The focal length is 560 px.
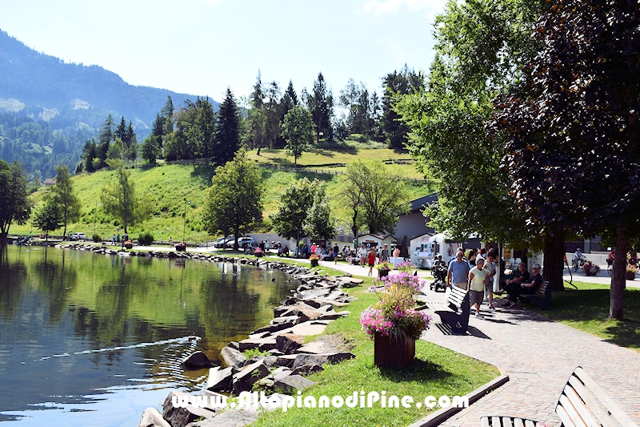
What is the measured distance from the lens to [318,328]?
16.8 meters

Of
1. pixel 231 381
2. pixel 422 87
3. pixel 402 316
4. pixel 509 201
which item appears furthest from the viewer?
pixel 422 87

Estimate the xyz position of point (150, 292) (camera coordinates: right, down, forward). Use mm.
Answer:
(-9678, 4484, 31953)

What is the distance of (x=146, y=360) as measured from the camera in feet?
52.6

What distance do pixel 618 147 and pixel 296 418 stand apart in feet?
42.0

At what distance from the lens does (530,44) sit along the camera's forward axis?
2155 cm

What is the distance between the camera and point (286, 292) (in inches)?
1314

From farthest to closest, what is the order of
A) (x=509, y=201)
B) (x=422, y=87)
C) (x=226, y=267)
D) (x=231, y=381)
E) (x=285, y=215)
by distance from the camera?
1. (x=285, y=215)
2. (x=226, y=267)
3. (x=422, y=87)
4. (x=509, y=201)
5. (x=231, y=381)

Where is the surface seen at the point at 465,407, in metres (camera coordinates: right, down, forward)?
(2.05, 2.73, 7.87)

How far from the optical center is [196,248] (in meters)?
77.4

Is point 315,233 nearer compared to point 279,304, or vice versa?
point 279,304

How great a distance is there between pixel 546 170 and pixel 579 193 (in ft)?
4.09

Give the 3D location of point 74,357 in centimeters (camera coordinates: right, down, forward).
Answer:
(-712, 418, 1622)

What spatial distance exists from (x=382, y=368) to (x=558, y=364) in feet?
11.7

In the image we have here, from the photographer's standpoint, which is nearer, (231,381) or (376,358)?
(376,358)

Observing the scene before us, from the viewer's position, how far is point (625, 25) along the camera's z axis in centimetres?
1428

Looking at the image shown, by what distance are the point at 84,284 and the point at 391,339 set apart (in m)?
30.1

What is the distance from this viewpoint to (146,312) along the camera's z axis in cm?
2481

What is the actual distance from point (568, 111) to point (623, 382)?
28.0 feet

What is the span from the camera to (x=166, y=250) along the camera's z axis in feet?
237

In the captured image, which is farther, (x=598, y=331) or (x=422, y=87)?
(x=422, y=87)

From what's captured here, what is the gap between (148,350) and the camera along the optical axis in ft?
56.9

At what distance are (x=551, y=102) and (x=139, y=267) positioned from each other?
4208 cm
